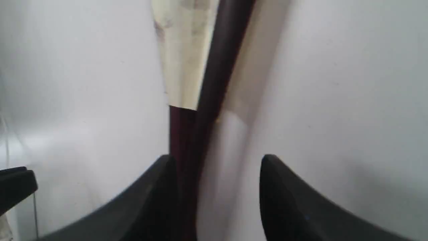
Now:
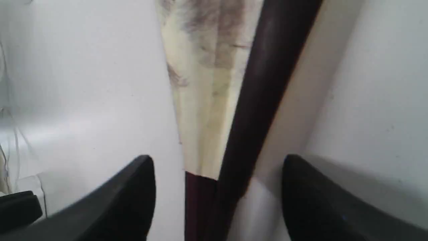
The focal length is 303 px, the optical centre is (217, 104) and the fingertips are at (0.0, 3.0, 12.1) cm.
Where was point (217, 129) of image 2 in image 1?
[196, 64]
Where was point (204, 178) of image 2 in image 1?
[185, 109]
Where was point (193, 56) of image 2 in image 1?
[176, 0]
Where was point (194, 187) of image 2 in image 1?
[177, 118]
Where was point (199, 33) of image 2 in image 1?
out of view
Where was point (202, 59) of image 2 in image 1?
[183, 2]
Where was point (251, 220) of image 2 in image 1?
[227, 155]
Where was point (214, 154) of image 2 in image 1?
[193, 88]
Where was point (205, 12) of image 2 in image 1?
out of view
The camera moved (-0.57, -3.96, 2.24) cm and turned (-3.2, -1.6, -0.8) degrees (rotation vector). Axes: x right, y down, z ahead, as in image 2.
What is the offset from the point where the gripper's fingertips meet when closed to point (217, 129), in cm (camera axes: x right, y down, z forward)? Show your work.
Match in image 1: (196, 64)
Lens distortion: small
Corrected for the turn = (196, 64) rotated by (3.2, 1.6, 0.8) degrees = (205, 46)
Shift in y = 46 − 129 = -83 px
Pixels from centre = 46 − 104 = -58 px
Depth = (focal length × move down − pixels from centre × move ahead) ÷ shift = (303 × (-3.96) − (-58) × 2.24) ÷ (-83) = (-1199.88 − (-129.92)) ÷ (-83) = -1069.96 ÷ (-83) = 12.9 cm
Right of the camera = (x − centre x) × depth ÷ focal length = (217 − 217) × 12.9 ÷ 303 = 0.0 cm
Down from the camera = (y − centre y) × depth ÷ focal length = (129 − 104) × 12.9 ÷ 303 = 1.1 cm
From the fingertips = (right, down, depth) − fingertips = (0.0, 1.1, 12.9) − (0.0, 3.0, 12.1) = (0.0, -1.9, 0.8) cm
Between the fingers? maybe
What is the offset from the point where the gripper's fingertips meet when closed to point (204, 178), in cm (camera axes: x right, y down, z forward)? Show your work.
Match in image 1: (185, 109)
Lens distortion: small
Corrected for the turn = (185, 109) rotated by (3.2, 1.6, 0.8) degrees = (194, 92)
Shift in y = 92 − 178 = -86 px
Pixels from centre = 92 − 104 = -12 px
Depth = (focal length × move down − pixels from centre × move ahead) ÷ shift = (303 × (-3.96) − (-12) × 2.24) ÷ (-86) = (-1199.88 − (-26.88)) ÷ (-86) = -1173 ÷ (-86) = 13.6 cm
Right of the camera = (x − centre x) × depth ÷ focal length = (204 − 217) × 13.6 ÷ 303 = -0.6 cm
Down from the camera = (y − centre y) × depth ÷ focal length = (178 − 104) × 13.6 ÷ 303 = 3.3 cm
From the fingertips = (right, down, depth) − fingertips = (-0.6, 3.3, 13.6) − (0.0, 3.0, 12.1) = (-0.6, 0.3, 1.5) cm
Between the fingers? maybe
